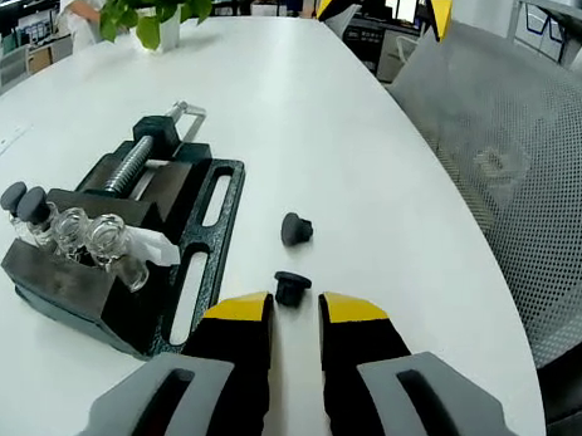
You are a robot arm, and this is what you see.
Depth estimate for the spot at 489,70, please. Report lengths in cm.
21.1

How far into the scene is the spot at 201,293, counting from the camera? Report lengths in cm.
12.4

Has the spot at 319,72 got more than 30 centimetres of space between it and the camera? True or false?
True

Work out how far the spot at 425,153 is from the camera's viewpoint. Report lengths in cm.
24.5

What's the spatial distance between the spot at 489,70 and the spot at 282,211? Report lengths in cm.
29.0

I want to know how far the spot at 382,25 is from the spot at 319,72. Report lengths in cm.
265.5

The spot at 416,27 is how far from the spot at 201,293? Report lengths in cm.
339.5

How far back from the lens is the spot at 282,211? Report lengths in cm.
17.5

